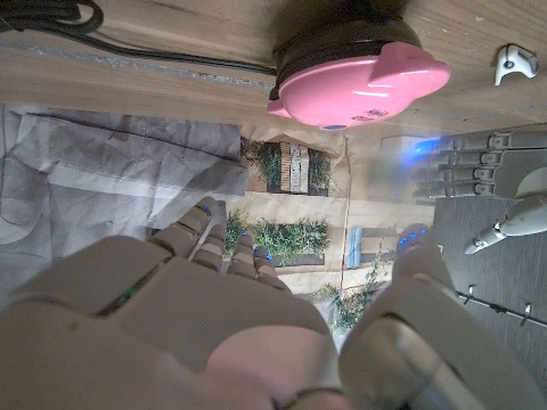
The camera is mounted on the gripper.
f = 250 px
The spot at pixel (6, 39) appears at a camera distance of 23.3 centimetres.
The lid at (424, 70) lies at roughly 16.7 centimetres from the camera.
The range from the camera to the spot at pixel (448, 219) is 196.8 centimetres.
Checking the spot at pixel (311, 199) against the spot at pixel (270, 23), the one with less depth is the spot at pixel (270, 23).
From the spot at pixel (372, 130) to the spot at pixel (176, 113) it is 52.8 centimetres.
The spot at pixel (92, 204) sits 49.1 centimetres from the camera.
